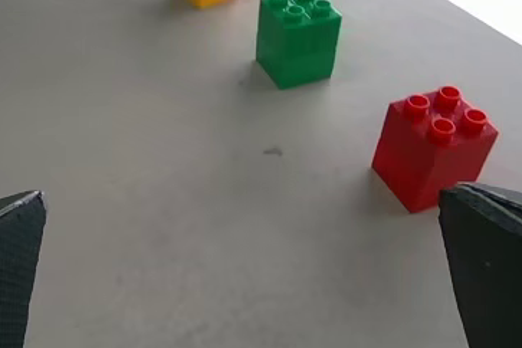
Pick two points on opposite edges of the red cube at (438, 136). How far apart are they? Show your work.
Physical size ≈ 4.6 cm
Endpoints: (384, 182), (472, 108)
Size in pixels = √((472 − 384)² + (182 − 108)²) = 115 px
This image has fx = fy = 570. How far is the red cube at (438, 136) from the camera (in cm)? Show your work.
Distance = focal length × physical size / size in pixels = 570 × 4.6 / 115 = 22.8 cm
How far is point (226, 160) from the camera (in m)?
0.253
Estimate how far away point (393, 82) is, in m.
0.290
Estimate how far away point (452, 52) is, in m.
0.307
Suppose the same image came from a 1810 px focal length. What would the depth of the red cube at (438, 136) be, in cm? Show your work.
Distance = focal length × physical size / size in pixels = 1810 × 4.6 / 115 = 72.4 cm
